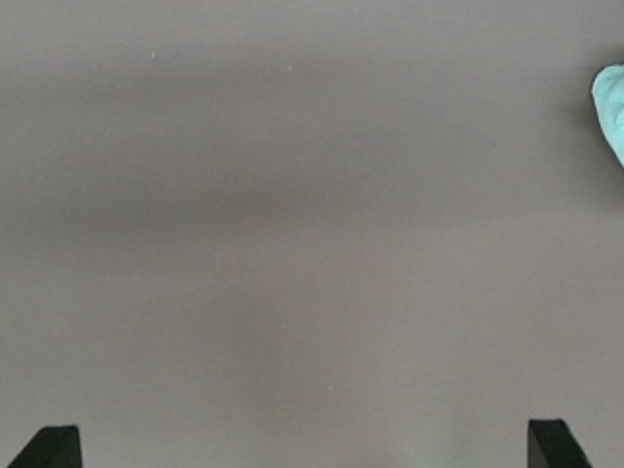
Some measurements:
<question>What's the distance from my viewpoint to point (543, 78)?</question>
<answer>The camera sees point (543, 78) at a depth of 23.0 inches.</answer>
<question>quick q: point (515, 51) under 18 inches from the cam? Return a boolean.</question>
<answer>false</answer>
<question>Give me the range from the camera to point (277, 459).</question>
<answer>Point (277, 459) is at a depth of 29.4 inches.</answer>
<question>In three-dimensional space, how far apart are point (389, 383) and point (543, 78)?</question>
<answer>Between point (389, 383) and point (543, 78), the distance is 12.1 inches.</answer>
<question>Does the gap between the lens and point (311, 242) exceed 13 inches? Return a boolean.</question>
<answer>true</answer>
